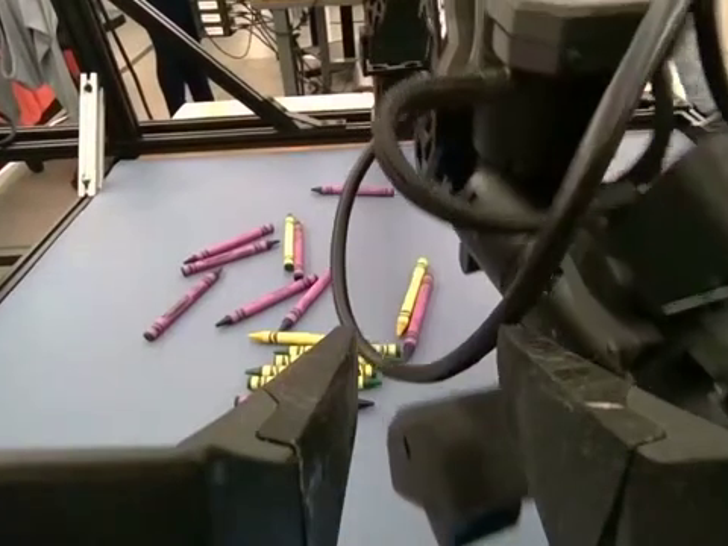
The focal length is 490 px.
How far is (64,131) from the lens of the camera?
0.695 meters

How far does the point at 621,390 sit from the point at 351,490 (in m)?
0.237

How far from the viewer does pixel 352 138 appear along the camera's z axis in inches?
25.39

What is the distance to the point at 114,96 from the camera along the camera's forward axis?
2.041ft

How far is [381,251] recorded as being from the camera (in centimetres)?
45.7

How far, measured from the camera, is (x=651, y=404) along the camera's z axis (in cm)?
6.7

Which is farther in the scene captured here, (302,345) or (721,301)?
(302,345)

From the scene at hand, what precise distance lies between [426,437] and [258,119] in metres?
0.620

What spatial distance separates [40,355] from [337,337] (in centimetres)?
37.9

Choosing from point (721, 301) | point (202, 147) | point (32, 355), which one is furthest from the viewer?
point (202, 147)

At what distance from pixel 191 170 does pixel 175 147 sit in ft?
0.217

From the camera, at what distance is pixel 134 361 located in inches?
14.61

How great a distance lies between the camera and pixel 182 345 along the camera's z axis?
1.246 ft

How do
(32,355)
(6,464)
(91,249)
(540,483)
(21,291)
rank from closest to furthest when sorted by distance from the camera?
1. (6,464)
2. (540,483)
3. (32,355)
4. (21,291)
5. (91,249)

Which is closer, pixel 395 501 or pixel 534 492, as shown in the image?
pixel 534 492

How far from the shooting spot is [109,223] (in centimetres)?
53.5

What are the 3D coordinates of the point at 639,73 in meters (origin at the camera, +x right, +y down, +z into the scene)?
(0.062, -0.045, 0.108)

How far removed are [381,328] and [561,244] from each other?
0.880ft

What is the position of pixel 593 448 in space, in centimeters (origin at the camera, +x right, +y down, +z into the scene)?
(3.2, 2.4, 6.7)

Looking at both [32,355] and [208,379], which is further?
[32,355]

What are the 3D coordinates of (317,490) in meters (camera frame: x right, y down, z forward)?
(-0.007, 0.031, 0.071)

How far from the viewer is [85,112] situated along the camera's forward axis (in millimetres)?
602
